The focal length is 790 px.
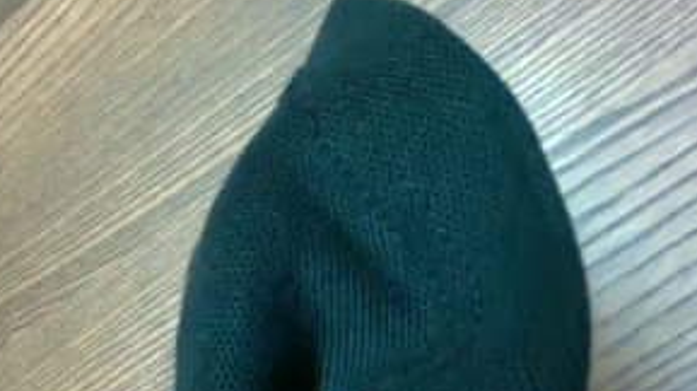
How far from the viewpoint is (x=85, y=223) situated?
421mm

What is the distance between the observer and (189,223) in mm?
401

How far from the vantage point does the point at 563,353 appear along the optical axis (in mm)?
94

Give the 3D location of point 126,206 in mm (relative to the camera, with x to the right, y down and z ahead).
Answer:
(-121, 6, 414)

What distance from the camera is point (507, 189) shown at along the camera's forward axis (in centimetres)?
10.2

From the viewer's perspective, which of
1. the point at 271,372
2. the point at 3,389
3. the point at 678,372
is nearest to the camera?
the point at 271,372

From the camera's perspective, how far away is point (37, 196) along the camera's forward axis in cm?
43.4

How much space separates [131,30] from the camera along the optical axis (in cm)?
43.6

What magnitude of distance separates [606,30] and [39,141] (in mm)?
300

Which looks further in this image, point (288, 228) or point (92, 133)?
point (92, 133)

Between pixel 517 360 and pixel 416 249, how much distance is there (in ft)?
0.061

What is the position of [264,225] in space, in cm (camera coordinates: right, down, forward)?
(-1.2, 0.4, 10.5)

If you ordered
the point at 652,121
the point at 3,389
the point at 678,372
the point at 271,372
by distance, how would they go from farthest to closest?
the point at 3,389, the point at 652,121, the point at 678,372, the point at 271,372

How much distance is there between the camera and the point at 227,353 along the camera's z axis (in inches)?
3.79

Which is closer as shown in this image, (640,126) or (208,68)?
(640,126)

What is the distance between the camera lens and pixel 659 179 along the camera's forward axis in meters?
0.341

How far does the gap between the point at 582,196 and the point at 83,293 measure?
0.256m

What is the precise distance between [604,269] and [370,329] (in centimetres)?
26.3

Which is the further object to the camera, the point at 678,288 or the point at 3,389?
the point at 3,389

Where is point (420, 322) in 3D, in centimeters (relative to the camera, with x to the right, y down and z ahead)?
(0.8, 1.6, 9.7)

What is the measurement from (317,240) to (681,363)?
26.5 centimetres

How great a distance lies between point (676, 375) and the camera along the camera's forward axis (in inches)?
12.77

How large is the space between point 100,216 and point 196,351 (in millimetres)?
342
